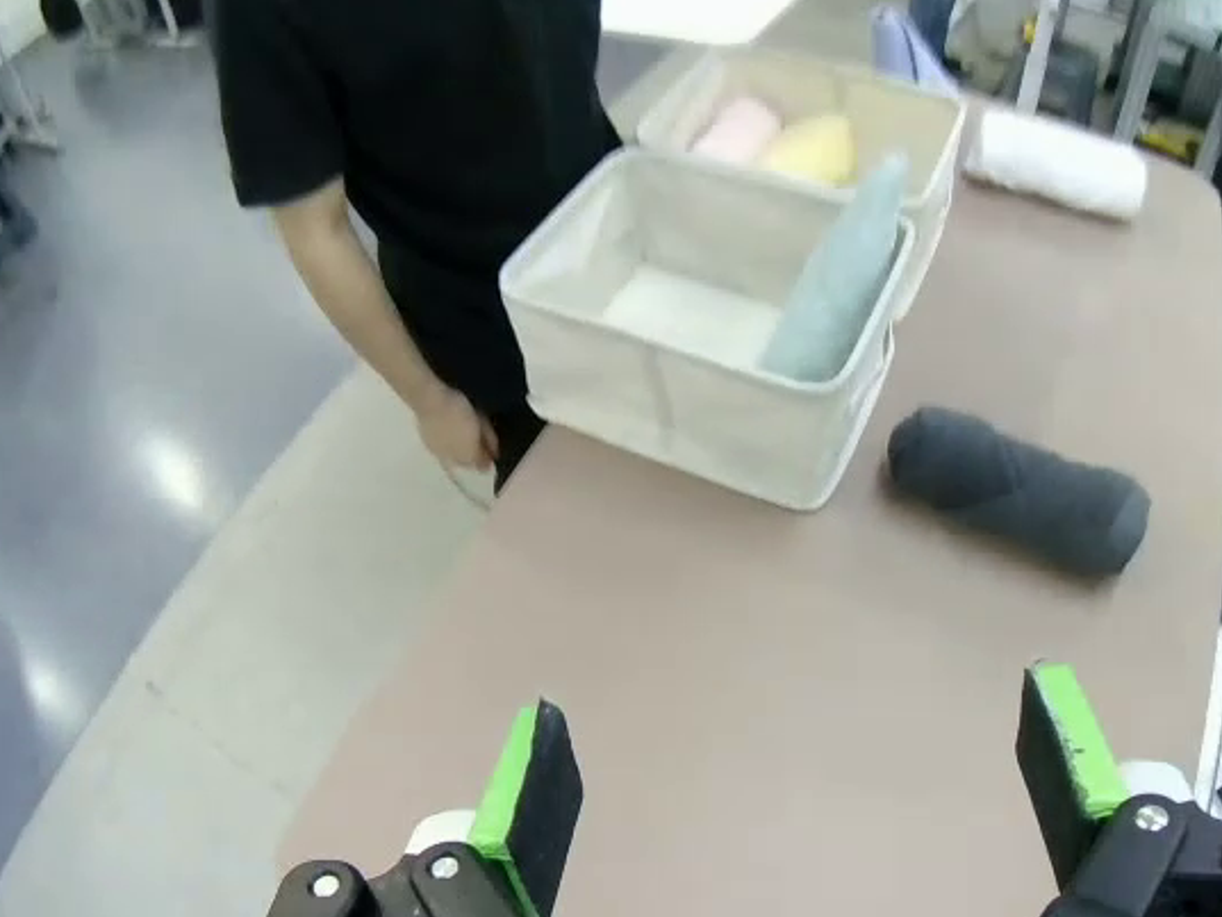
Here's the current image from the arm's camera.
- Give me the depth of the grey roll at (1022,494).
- It's 58.4 centimeters away.
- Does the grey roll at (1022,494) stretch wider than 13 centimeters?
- No.
